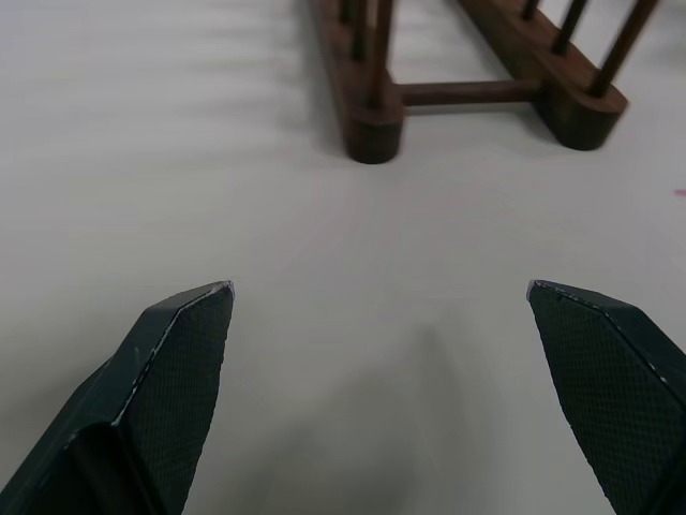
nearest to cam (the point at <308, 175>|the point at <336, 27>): the point at <308, 175>
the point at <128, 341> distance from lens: 0.067 m
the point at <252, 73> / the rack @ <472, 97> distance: 0.103 m
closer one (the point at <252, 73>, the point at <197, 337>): the point at <197, 337>
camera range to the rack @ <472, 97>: 0.189 m
